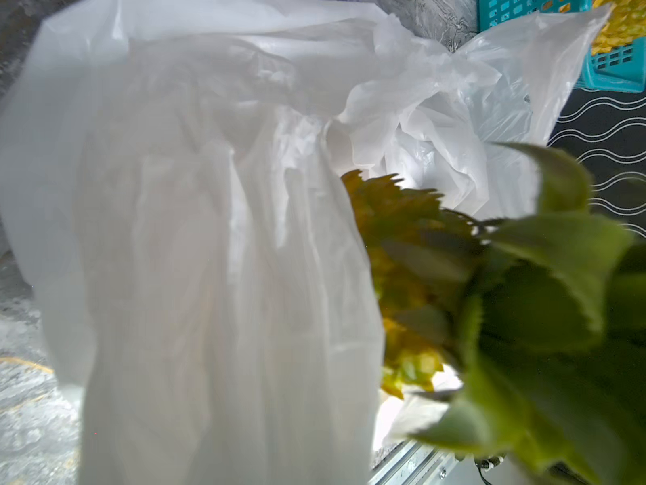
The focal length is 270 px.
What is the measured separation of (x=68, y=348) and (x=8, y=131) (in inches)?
3.97

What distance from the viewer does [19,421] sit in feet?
0.394

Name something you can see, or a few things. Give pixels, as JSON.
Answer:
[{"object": "bag", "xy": [210, 252]}, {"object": "pineapple", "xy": [411, 260]}]

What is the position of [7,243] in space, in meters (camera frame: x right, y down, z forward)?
(-0.144, 0.001, 0.110)

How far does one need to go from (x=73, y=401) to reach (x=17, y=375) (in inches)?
1.07

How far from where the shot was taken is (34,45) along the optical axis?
10.7cm

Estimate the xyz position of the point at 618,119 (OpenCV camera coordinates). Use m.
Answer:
(0.509, -0.200, 0.513)

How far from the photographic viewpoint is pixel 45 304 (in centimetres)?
12.2

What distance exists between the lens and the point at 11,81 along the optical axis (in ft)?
0.341

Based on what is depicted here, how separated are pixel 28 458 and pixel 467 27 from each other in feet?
1.676

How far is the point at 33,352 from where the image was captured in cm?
12.0

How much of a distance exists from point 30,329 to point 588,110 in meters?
0.797

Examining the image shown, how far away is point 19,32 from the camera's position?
4.08 inches

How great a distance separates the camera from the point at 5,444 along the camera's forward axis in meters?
0.118

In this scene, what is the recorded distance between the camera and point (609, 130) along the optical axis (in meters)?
0.521
